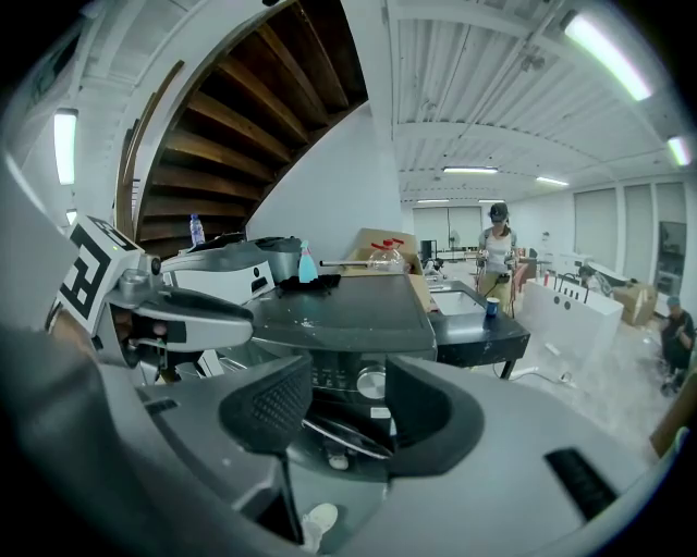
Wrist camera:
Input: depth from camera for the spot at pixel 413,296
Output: around 461 millimetres
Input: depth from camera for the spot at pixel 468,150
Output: around 2200 millimetres
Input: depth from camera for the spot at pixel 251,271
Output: around 757 millimetres
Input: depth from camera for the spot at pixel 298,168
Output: around 1541 millimetres
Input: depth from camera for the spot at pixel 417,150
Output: around 2449 millimetres
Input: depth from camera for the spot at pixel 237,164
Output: around 1091 millimetres
